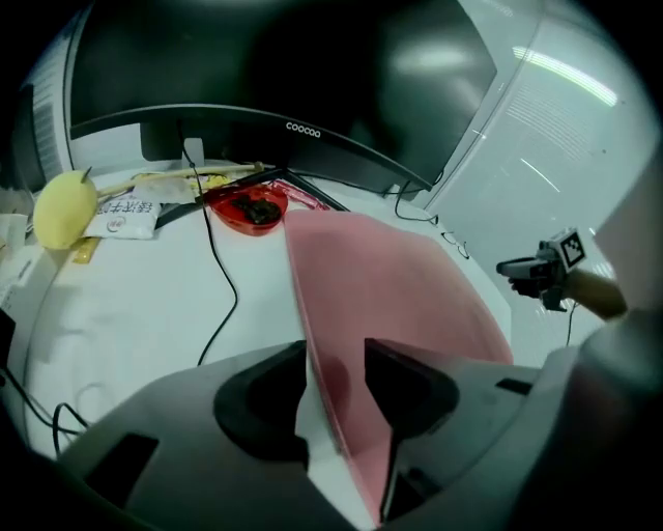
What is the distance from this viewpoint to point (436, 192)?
64.9cm

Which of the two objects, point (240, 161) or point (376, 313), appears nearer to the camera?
point (376, 313)

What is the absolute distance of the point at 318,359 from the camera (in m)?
0.108

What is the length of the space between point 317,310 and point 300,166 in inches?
12.83

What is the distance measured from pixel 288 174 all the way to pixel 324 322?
248 millimetres

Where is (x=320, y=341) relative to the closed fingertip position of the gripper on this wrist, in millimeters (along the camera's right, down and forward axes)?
(-18, 8, 8)

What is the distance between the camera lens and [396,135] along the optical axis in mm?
192

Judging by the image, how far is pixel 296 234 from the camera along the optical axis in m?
0.180

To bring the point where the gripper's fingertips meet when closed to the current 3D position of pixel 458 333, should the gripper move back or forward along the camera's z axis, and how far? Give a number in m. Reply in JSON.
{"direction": "forward", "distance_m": 0.036}

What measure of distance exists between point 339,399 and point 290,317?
0.074 m

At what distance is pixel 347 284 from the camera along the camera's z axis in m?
0.144

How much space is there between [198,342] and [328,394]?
99mm

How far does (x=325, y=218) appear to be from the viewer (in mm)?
221

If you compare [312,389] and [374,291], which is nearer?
[312,389]

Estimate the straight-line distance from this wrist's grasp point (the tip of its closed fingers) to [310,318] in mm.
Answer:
32

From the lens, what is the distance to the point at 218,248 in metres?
0.132

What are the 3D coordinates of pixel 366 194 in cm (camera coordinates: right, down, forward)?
(9.6, -20.7, 43.1)

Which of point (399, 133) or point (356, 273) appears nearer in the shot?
point (356, 273)

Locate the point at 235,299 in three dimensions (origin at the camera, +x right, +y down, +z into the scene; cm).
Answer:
(-7.7, 2.7, 11.0)

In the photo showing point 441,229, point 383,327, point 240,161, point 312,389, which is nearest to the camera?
point 312,389

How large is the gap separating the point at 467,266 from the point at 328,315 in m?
0.547

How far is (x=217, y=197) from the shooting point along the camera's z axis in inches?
6.26

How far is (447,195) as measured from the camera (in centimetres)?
63.4

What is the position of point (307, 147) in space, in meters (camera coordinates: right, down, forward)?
(-0.055, -0.248, 0.283)

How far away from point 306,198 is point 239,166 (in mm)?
133

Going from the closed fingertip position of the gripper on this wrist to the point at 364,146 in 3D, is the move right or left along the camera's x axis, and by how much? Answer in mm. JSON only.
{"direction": "right", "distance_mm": 37}

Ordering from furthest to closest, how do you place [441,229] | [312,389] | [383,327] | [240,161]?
1. [441,229]
2. [240,161]
3. [383,327]
4. [312,389]
